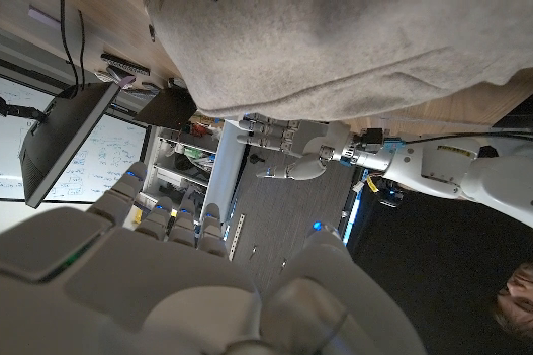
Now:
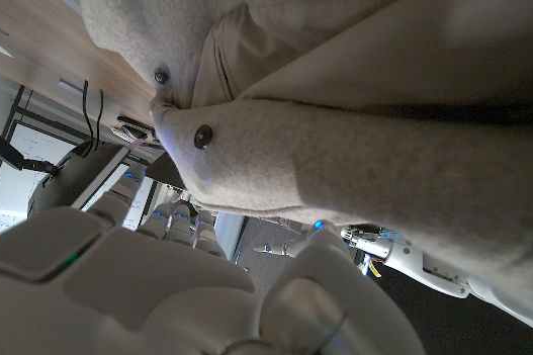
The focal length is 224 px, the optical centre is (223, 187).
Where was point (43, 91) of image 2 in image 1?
[12, 28]
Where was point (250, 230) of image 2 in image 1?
[246, 179]
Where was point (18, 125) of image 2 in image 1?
out of view
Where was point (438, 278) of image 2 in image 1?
[434, 181]
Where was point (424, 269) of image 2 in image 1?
[421, 175]
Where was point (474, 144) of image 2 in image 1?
out of view
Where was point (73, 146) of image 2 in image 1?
[55, 98]
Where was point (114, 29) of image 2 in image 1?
out of view
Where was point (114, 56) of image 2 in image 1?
out of view
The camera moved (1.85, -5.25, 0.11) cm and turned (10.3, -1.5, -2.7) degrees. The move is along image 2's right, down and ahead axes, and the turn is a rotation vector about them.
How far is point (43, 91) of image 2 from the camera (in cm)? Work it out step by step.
Same point in image 1: (12, 28)
Lens distortion: small, but non-square pixels can throw off triangulation
Depth by eye ~ 95.4 cm
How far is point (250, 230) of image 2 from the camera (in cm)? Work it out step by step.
Same point in image 1: (246, 179)
Lens distortion: small
Without the rotation = (246, 179) rotated by (-10.3, 1.5, 2.7) degrees = (252, 221)
Parallax in y = 221 - 230 = -9 px, too small to triangulate
Depth by eye ~ 212.6 cm
